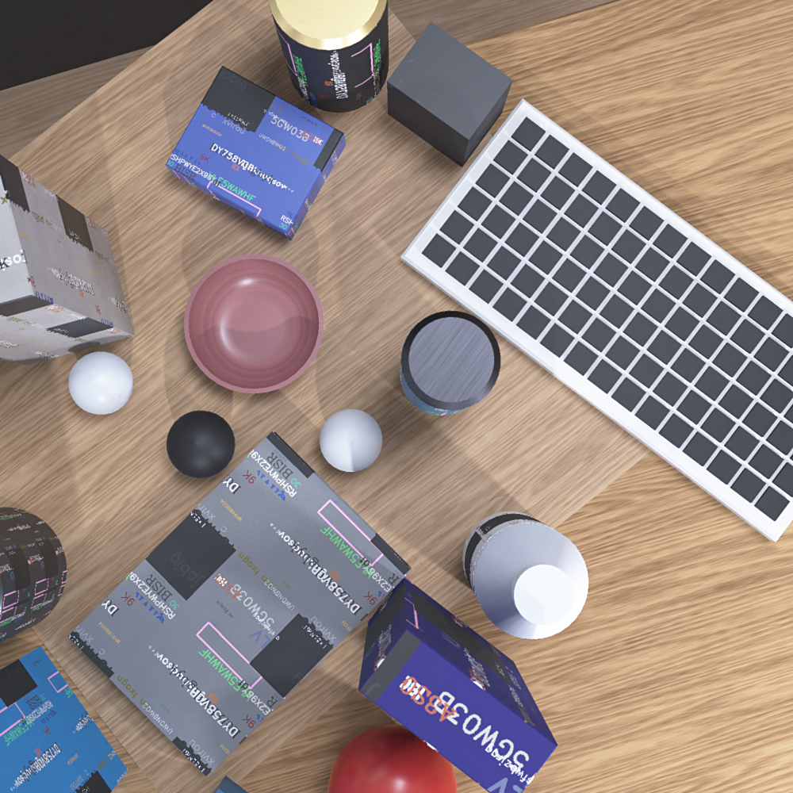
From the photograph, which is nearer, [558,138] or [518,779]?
[518,779]

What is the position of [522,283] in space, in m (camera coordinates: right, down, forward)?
(0.080, -0.072, 0.678)

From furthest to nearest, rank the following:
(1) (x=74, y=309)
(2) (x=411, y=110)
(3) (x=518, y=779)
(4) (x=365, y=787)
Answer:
(2) (x=411, y=110)
(4) (x=365, y=787)
(1) (x=74, y=309)
(3) (x=518, y=779)

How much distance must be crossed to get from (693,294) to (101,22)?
843 millimetres

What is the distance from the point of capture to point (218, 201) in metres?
0.697

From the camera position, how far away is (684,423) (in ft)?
2.212

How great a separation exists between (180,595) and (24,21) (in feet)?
2.565

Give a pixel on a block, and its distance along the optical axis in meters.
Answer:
(446,93), 0.634 meters

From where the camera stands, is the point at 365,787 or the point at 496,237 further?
the point at 496,237

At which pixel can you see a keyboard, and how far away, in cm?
[624,309], 67.7 cm

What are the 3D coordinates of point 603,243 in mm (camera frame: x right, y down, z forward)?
(133, -98, 682)

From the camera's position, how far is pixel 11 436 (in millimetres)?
691

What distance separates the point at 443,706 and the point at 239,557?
0.706 ft

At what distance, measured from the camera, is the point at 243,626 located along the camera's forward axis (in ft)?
2.191

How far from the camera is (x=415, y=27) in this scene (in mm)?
1324

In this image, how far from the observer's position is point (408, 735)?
0.638 metres

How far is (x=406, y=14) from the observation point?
4.347ft

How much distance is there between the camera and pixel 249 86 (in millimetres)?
671

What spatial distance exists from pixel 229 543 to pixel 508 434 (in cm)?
19.2
